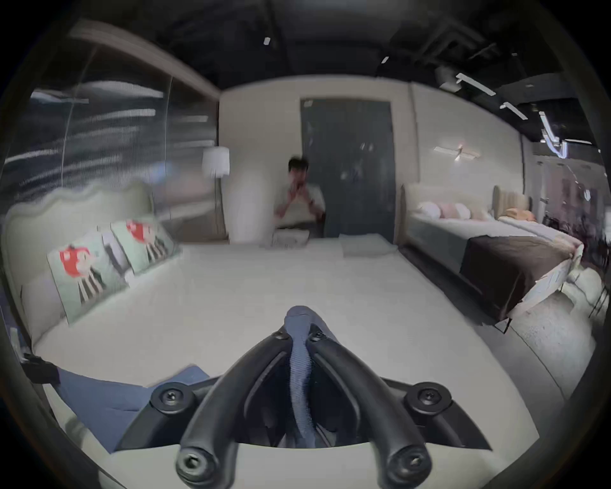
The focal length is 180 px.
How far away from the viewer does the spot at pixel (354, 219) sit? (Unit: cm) 273.1
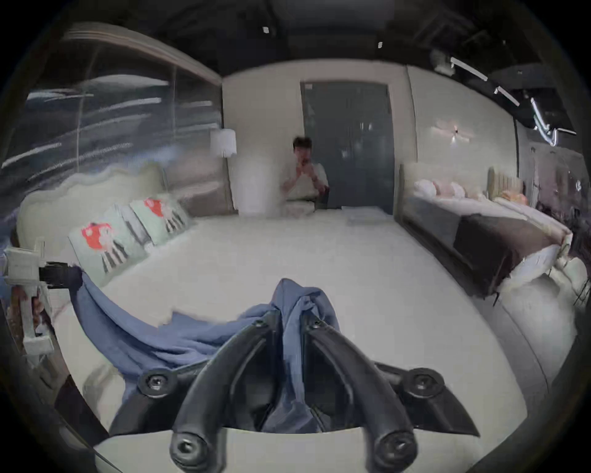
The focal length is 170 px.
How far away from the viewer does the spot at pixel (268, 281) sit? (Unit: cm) 53.9
